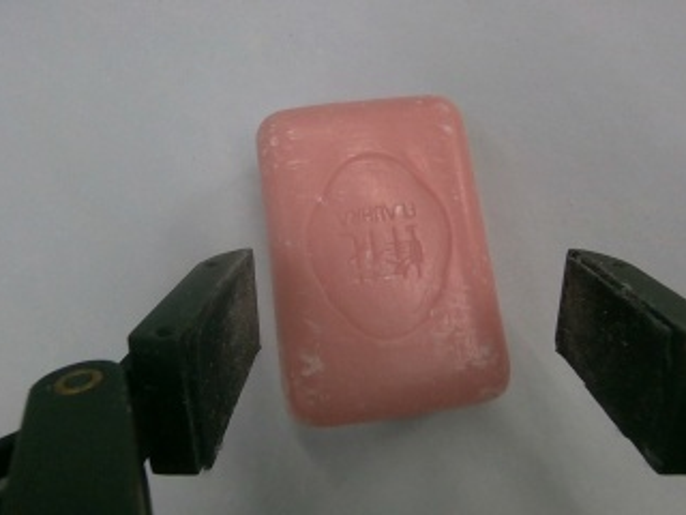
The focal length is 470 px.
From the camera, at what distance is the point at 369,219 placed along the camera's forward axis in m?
0.105

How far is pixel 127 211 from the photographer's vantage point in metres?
0.136

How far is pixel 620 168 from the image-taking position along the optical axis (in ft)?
0.434

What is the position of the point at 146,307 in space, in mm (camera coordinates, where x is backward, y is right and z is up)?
(-131, -53, -14)

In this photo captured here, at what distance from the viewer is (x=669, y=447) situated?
0.065 meters

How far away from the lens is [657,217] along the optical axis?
0.424 feet

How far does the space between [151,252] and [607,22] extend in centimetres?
15.6

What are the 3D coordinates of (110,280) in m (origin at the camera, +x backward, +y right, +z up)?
(-0.133, -0.064, -0.006)

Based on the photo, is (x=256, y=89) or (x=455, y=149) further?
(x=256, y=89)

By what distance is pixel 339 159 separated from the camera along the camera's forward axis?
108 millimetres

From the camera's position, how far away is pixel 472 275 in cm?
10.3

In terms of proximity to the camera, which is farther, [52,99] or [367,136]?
[52,99]

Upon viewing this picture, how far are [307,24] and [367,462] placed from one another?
0.423 ft

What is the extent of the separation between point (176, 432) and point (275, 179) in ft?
0.196

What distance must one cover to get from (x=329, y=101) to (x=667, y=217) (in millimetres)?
105

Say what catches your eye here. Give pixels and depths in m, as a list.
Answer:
- soap bar (380, 258): 0.104 m

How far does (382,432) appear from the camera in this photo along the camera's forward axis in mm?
122
